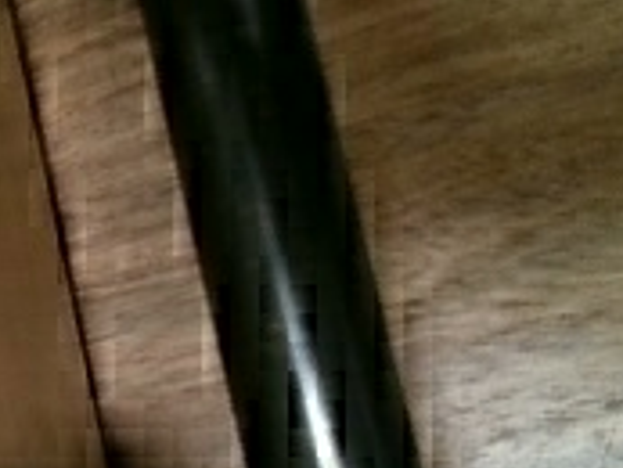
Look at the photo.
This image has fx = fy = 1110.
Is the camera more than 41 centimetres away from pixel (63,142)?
No
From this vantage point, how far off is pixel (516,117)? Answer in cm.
Approximately 20.7 centimetres
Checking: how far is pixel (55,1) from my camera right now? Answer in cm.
Approximately 21.8 centimetres
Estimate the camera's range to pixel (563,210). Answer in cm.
Approximately 20.5 centimetres
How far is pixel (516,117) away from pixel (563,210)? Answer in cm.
Approximately 1.9 centimetres
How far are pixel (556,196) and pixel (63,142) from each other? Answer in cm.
Approximately 9.3 centimetres
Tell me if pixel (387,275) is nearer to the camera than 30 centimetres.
Yes
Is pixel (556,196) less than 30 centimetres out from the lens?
Yes
